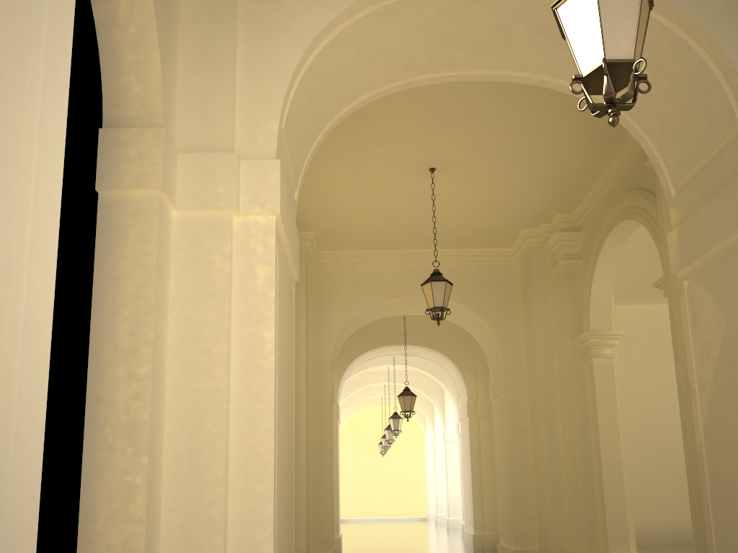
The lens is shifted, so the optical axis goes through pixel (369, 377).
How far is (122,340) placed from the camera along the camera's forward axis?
12.9 feet

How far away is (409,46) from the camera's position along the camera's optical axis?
5.65 meters

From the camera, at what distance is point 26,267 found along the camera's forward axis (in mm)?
1091

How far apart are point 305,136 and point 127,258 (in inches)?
92.2

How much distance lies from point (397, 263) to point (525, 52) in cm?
757

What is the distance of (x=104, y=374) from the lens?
389cm

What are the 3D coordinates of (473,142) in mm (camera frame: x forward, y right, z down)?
(9213, 1520, -3422)

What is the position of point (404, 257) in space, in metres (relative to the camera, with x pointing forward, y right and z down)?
(13.33, 0.75, -2.53)

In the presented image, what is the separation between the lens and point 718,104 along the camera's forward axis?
5.08 m

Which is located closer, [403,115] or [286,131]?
[286,131]

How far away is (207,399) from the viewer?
13.7ft

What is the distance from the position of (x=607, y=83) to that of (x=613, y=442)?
28.5 ft

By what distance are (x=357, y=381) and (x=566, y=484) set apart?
1582cm

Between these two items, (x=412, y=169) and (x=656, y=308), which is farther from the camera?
(x=656, y=308)

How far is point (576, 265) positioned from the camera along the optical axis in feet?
38.0

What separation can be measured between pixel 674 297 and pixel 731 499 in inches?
102

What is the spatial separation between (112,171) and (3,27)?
10.9ft

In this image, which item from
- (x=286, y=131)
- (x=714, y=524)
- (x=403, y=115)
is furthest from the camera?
(x=403, y=115)

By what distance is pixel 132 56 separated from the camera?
416 centimetres

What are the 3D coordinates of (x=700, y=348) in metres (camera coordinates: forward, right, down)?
(5.57, 2.93, -0.26)

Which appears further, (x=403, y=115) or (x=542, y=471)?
(x=542, y=471)

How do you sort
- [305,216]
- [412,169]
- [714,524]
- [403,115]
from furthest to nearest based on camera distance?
1. [305,216]
2. [412,169]
3. [403,115]
4. [714,524]

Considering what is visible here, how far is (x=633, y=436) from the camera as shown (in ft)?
56.9
